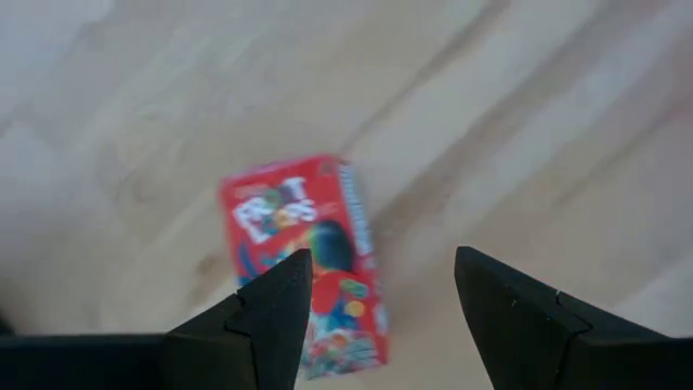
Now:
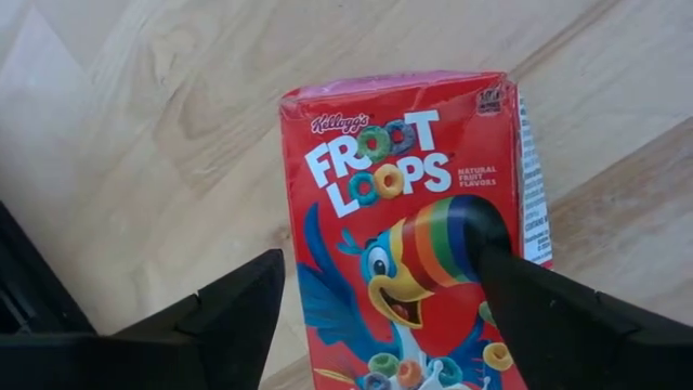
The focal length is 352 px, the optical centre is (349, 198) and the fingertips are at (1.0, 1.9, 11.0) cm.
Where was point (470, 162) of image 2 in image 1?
[323, 201]
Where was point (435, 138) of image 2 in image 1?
[304, 191]
